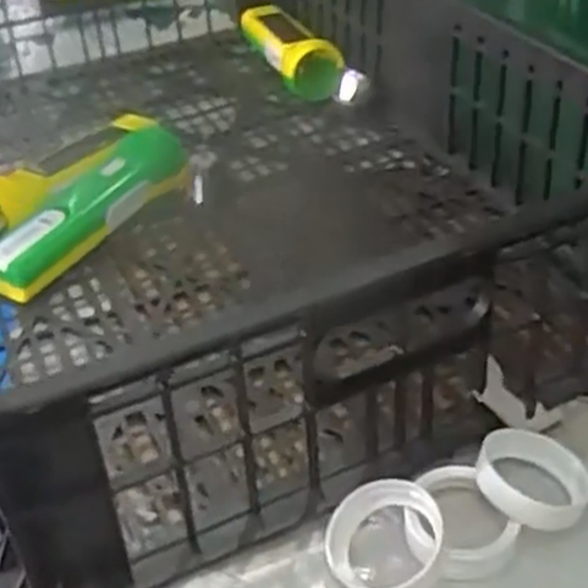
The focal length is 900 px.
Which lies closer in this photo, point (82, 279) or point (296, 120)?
point (82, 279)

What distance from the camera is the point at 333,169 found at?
2.302ft

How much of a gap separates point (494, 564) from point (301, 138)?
0.416m

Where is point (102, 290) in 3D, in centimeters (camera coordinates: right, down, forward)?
(-12.4, -0.3, 58.7)

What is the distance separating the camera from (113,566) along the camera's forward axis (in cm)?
41.7

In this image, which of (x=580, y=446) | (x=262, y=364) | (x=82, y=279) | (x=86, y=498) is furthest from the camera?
(x=82, y=279)

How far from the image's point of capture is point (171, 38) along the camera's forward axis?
0.925m

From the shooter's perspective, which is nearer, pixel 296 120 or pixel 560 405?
pixel 560 405

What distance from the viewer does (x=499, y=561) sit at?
0.418m

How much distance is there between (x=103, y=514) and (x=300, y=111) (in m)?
0.475

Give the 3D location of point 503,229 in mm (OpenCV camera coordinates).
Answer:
(93, -29, 399)

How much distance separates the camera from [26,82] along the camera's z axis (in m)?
0.837

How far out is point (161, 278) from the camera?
23.52 inches

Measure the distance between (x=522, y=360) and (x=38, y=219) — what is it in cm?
31.3

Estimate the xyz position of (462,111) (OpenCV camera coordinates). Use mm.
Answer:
(126, -136, 663)

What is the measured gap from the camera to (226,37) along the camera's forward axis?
88.9cm

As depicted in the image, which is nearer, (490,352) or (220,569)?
(220,569)

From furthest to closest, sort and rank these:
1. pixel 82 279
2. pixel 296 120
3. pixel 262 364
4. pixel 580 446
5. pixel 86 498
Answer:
pixel 296 120 > pixel 82 279 > pixel 262 364 > pixel 580 446 > pixel 86 498

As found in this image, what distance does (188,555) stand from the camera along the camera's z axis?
1.404ft

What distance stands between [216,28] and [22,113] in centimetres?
23.8

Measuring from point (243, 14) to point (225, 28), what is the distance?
58 mm

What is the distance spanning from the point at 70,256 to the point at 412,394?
237 mm

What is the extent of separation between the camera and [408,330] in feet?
1.337
